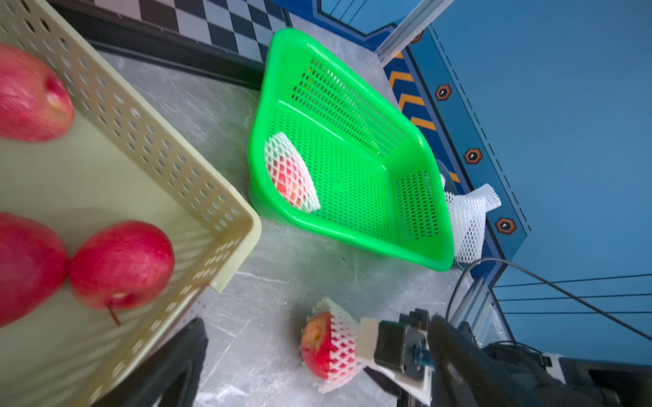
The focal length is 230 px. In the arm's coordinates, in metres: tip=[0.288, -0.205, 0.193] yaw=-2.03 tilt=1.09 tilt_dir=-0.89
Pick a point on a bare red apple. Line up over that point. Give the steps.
Bare red apple: at (123, 265)
Spot straight below the gripper: (205, 325)
Error right in the image ≈ -0.074 m
Error up in the image ≈ 0.035 m
Image right, in the arm's axes = (cos(yaw), sin(yaw)) = (cos(-2.03), sin(-2.03)) = (-0.443, -0.896)
Image up, in the arm's axes = (-sin(yaw), cos(yaw)) = (0.896, -0.443)
Move = error right · image right + error up · image up = -0.074 · (-0.443, -0.896) + 0.035 · (0.896, -0.443) = (0.064, 0.051) m
Goal = tip + move = (0.288, -0.205) + (0.064, 0.051) = (0.352, -0.154) m
Length of the move = √(0.064² + 0.051²) = 0.082 m
Lined up before the move (within 0.02 m)? 0.082 ≥ 0.02, so no
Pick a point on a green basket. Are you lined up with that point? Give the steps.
Green basket: at (365, 151)
Spot straight below the gripper: (205, 325)
Error right in the image ≈ 0.250 m
Error up in the image ≈ 0.303 m
Image right, in the arm's axes = (cos(yaw), sin(yaw)) = (cos(-2.03), sin(-2.03)) = (-0.443, -0.896)
Image up, in the arm's axes = (-sin(yaw), cos(yaw)) = (0.896, -0.443)
Move = error right · image right + error up · image up = 0.250 · (-0.443, -0.896) + 0.303 · (0.896, -0.443) = (0.161, -0.358) m
Goal = tip + move = (0.288, -0.205) + (0.161, -0.358) = (0.449, -0.563) m
Length of the move = √(0.161² + (-0.358)²) = 0.393 m
Lined up (within 0.02 m)? 0.393 ≥ 0.02, so no
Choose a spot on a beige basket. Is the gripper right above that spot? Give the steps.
Beige basket: at (123, 170)
Spot straight below the gripper: (205, 325)
Error right in the image ≈ -0.101 m
Error up in the image ≈ 0.124 m
Image right, in the arm's axes = (cos(yaw), sin(yaw)) = (cos(-2.03), sin(-2.03)) = (-0.443, -0.896)
Image up, in the arm's axes = (-sin(yaw), cos(yaw)) = (0.896, -0.443)
Move = error right · image right + error up · image up = -0.101 · (-0.443, -0.896) + 0.124 · (0.896, -0.443) = (0.156, 0.036) m
Goal = tip + move = (0.288, -0.205) + (0.156, 0.036) = (0.444, -0.169) m
Length of the move = √(0.156² + 0.036²) = 0.160 m
Lined up (within 0.02 m)? 0.160 ≥ 0.02, so no
